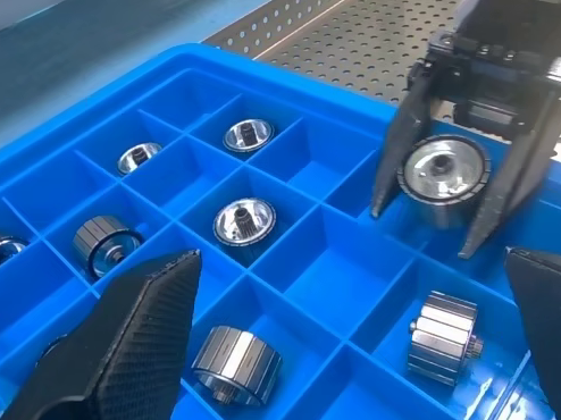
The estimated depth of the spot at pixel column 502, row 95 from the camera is 19.2 centimeters.
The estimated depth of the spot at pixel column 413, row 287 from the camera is 20.5 centimeters.
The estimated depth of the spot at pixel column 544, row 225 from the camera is 19.8 centimeters.
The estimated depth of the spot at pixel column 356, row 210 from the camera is 25.1 centimeters.
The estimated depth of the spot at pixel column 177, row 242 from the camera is 24.3 centimeters.
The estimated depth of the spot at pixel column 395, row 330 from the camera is 20.6 centimeters.
